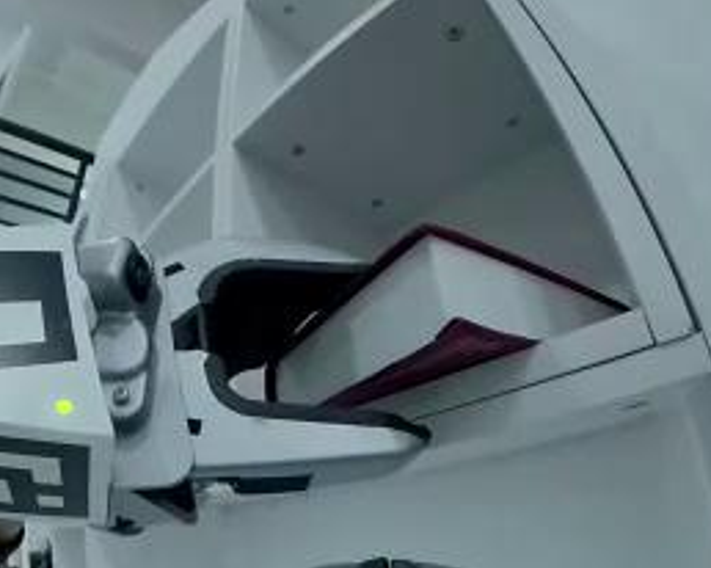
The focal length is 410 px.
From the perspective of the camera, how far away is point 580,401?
13.8cm

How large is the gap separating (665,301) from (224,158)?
1.291 feet

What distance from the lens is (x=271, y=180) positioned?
16.86 inches

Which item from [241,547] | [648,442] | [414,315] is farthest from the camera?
[241,547]

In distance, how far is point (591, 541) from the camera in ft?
0.955

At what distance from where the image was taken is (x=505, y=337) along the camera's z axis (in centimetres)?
15.3

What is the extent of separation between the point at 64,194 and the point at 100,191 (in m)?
2.326

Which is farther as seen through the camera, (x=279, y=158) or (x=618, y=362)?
(x=279, y=158)

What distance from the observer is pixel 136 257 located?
0.149m

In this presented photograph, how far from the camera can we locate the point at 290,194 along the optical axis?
44.3 centimetres

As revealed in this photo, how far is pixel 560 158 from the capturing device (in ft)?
1.399

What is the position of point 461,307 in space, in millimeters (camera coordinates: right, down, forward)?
(41, 8, 158)

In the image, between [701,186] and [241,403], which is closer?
[241,403]

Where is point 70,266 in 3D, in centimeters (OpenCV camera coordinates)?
(-8.9, -0.8, 12.1)

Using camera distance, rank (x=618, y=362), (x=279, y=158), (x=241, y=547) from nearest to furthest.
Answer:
(x=618, y=362)
(x=279, y=158)
(x=241, y=547)

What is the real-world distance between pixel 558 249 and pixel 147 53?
158.14 inches

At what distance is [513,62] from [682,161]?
0.186m

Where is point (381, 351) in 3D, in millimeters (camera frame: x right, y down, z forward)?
(11, 28, 175)

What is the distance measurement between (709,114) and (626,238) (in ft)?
1.138

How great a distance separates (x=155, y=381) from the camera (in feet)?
0.457

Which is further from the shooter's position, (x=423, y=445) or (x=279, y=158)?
(x=279, y=158)

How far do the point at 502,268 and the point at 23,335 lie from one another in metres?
0.181

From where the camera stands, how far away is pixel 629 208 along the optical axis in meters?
0.146
